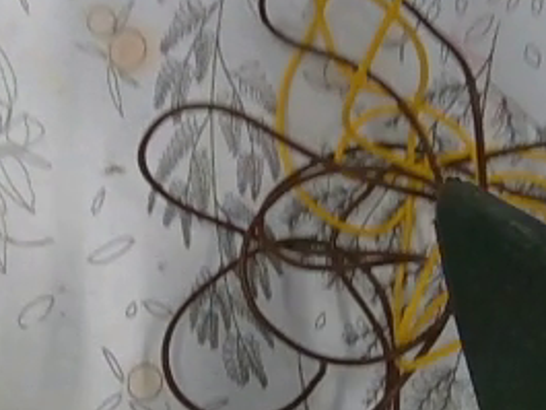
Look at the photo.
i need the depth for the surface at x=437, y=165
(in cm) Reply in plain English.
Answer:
Roughly 22.9 centimeters.
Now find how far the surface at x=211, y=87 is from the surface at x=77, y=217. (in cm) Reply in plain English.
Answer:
Close to 5.1 centimeters.
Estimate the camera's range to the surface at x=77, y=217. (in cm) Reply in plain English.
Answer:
Roughly 21.5 centimeters.
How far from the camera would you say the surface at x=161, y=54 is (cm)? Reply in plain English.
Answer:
The camera is 22.2 centimeters from the surface at x=161, y=54.
